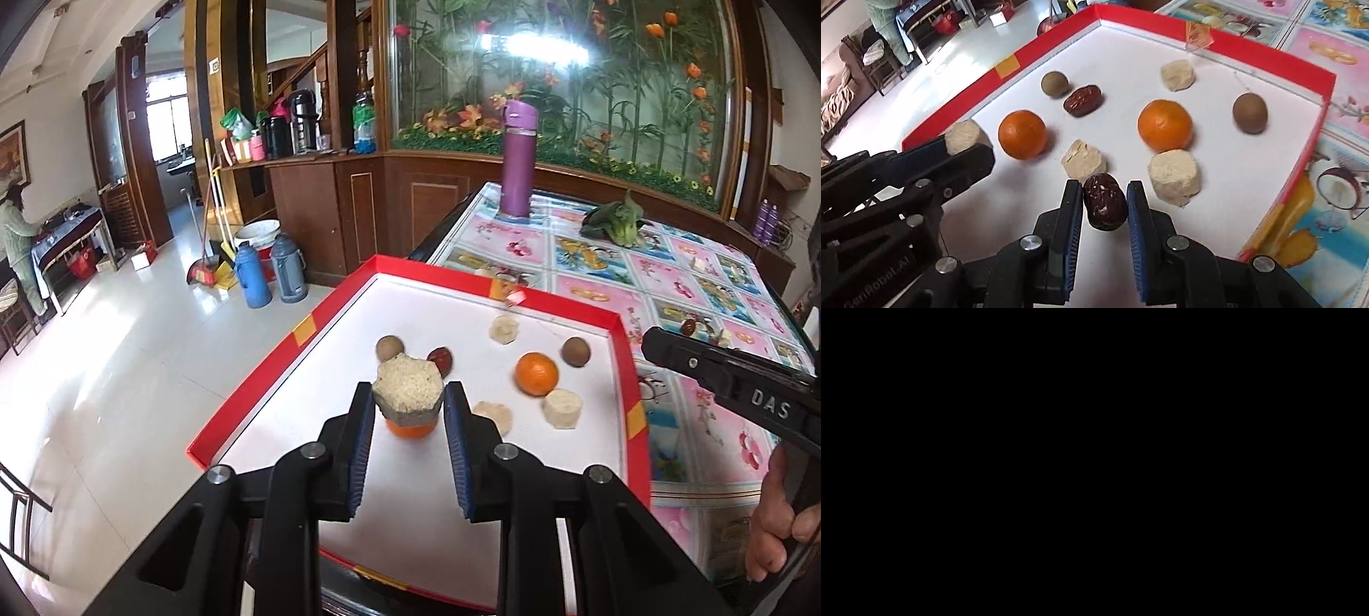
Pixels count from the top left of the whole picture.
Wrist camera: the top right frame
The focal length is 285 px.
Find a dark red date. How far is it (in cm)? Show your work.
Pixel: (1105, 202)
Edges: (1098, 172), (1111, 231)
Apparent size = sqrt((1111 - 1098)^2 + (231 - 172)^2) = 60 px
Actual size ≈ 2.6 cm
Depth = focal length * actual size / apparent size = 285 * 2.6 / 60 = 12.3 cm
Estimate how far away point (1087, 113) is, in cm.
21.9
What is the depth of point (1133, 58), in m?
0.258
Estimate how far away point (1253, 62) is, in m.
0.198
